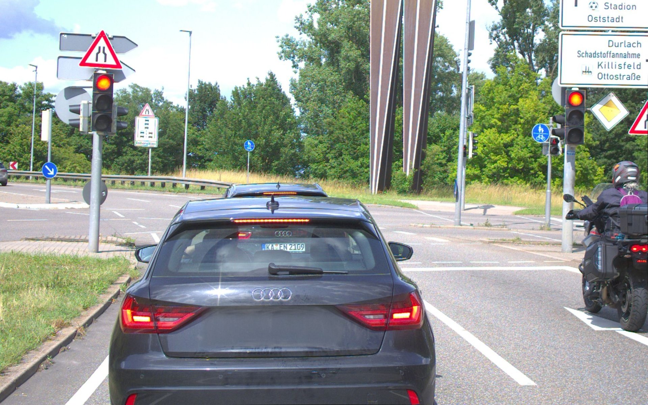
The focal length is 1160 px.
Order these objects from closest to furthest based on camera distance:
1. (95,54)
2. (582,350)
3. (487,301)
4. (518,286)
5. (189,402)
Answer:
1. (189,402)
2. (582,350)
3. (487,301)
4. (518,286)
5. (95,54)

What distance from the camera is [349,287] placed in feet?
18.6

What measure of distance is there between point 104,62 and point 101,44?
378 millimetres

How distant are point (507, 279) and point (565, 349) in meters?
6.79

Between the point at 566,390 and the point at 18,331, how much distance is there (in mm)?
4950

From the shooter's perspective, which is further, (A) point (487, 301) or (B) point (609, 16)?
(B) point (609, 16)

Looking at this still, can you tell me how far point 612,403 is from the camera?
7.94 meters

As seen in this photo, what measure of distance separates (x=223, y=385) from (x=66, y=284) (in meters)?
9.35

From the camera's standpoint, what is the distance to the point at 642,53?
23.3m

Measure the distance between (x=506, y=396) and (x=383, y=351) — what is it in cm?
271

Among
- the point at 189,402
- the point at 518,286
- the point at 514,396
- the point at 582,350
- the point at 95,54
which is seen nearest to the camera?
the point at 189,402

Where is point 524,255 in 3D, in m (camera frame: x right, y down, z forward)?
(3.92, 1.09, 22.33)

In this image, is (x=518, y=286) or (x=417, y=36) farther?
(x=417, y=36)

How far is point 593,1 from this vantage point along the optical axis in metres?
23.4

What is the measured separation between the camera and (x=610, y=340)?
36.7 ft

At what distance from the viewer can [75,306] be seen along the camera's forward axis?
1233cm

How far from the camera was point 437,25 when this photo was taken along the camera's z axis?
63.7 metres

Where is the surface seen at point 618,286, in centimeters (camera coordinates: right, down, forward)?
(290, 85, 1133)

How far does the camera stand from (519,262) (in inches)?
809

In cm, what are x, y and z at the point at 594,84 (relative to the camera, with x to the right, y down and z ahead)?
(552, -229, 2341)

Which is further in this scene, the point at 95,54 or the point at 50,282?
the point at 95,54

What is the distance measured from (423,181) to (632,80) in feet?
130

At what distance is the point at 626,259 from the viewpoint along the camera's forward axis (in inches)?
437
